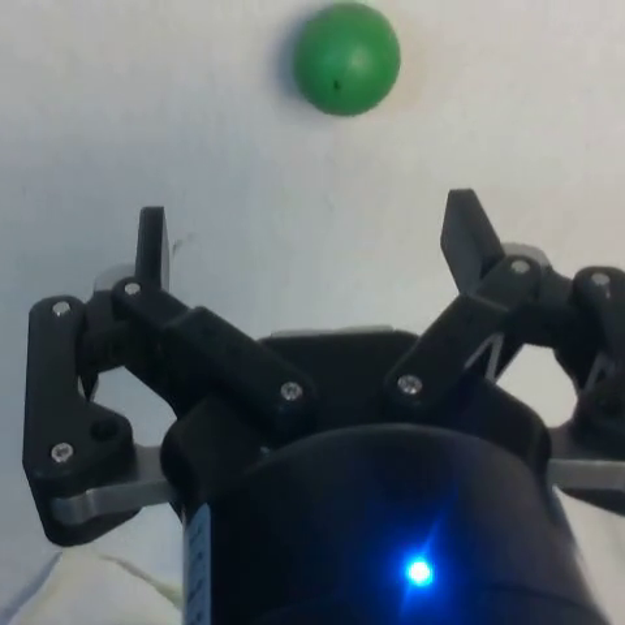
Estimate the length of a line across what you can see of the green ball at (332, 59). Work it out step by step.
Physical size ≈ 4.4 cm
Edge pixels: (291, 59), (400, 59)
Size in the image = 400 - 291 = 109 px
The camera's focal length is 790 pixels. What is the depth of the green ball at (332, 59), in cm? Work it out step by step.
Depth = focal length * physical size / size in the image = 790 * 4.4 / 109 = 31.9 cm
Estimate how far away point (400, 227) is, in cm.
40.1
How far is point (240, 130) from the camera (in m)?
0.372
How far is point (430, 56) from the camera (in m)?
0.347
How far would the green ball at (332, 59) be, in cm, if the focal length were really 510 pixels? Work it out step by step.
Depth = focal length * physical size / size in the image = 510 * 4.4 / 109 = 20.6 cm
